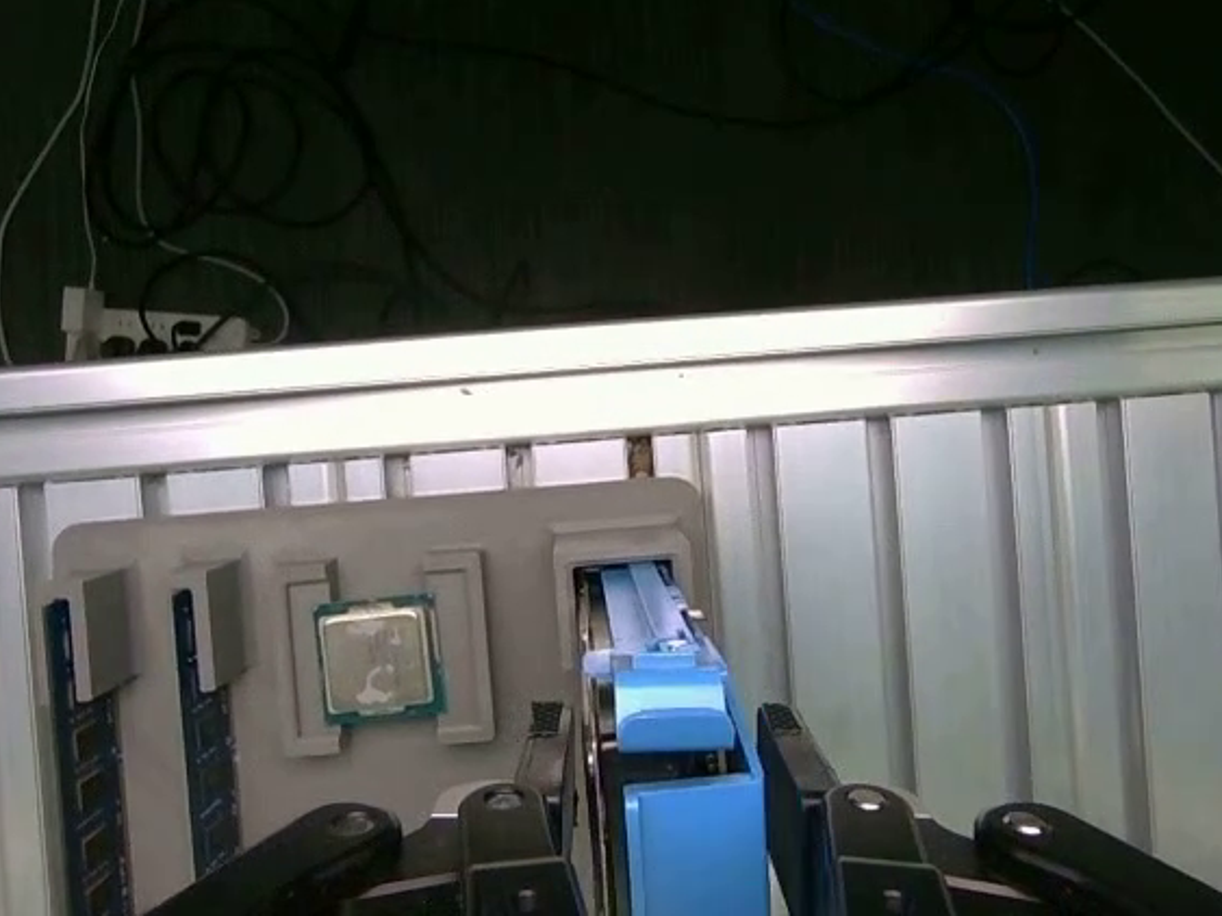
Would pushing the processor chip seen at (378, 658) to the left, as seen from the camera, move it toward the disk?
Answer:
no
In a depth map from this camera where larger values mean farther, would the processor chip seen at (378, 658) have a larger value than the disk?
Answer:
yes
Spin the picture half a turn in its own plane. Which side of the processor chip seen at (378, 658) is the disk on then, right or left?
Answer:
left
